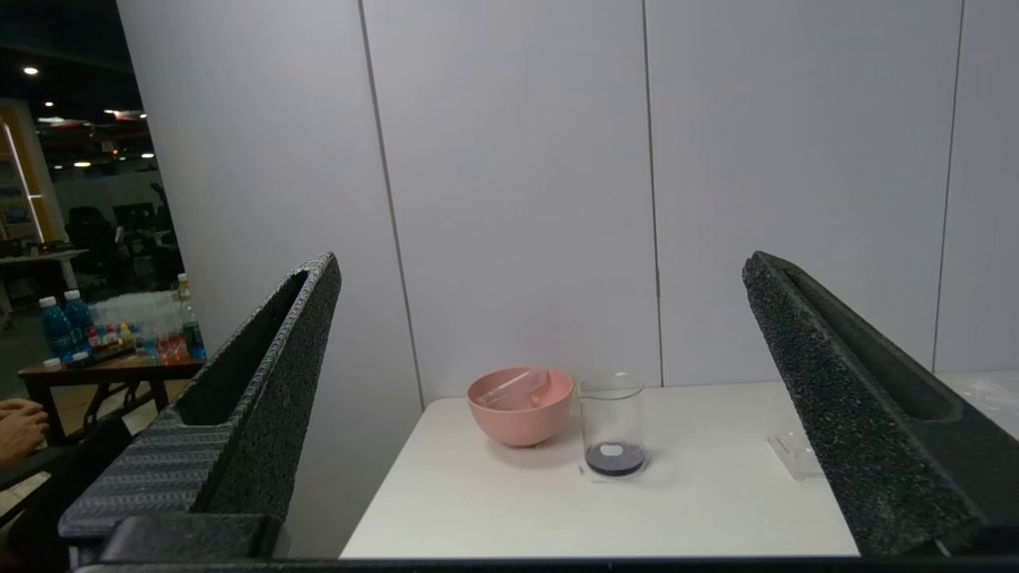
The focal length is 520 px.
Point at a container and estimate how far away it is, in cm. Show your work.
Location: (610, 395)
Edges: (609, 373), (615, 475)
Size in the image = sqrt((615 - 609)**2 + (475 - 373)**2) = 102 px
Physical size ~ 12.5 cm
Depth = focal length * physical size / size in the image = 520 * 12.5 / 102 = 63.7 cm
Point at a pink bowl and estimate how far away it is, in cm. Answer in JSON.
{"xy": [518, 428], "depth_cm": 66.1}
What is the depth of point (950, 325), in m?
0.746
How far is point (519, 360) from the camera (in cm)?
85.5
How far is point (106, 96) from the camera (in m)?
3.327
